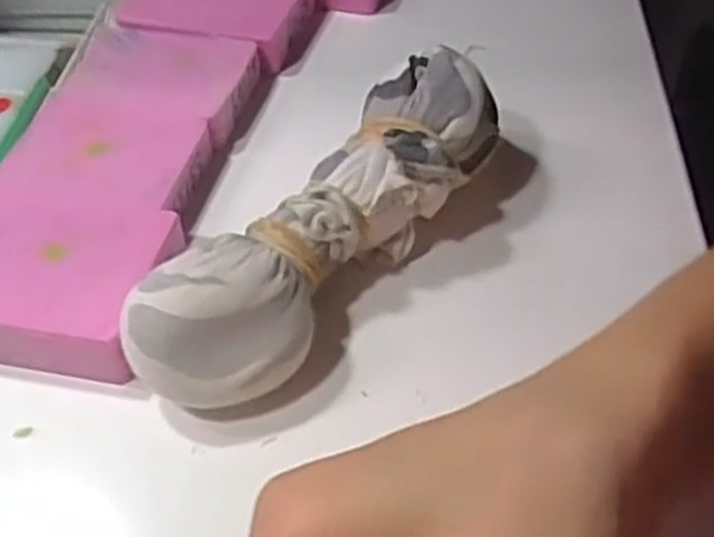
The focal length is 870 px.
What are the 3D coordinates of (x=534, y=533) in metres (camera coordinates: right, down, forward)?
(0.032, 0.049, 0.163)

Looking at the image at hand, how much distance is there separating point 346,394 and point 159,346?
0.194 ft

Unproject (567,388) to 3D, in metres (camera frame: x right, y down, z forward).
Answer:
(0.044, 0.025, 0.185)

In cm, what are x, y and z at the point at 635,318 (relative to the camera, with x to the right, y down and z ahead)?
(6.6, 1.2, 21.1)

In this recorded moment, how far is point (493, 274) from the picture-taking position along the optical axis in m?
0.298

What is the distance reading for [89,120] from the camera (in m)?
0.334

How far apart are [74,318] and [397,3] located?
231 millimetres

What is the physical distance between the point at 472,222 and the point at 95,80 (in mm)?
166

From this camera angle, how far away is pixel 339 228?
27.2 centimetres

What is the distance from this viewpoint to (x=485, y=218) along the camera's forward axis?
1.035 feet

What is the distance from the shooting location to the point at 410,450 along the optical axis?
185 millimetres

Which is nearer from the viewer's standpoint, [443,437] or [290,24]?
[443,437]

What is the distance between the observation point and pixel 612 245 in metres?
0.309

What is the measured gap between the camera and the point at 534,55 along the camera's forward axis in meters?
0.380

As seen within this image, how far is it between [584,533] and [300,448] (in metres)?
0.109

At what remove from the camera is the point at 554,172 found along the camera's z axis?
335mm

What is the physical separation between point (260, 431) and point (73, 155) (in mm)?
134

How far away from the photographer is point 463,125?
0.291 meters

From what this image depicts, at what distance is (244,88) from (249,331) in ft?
0.470
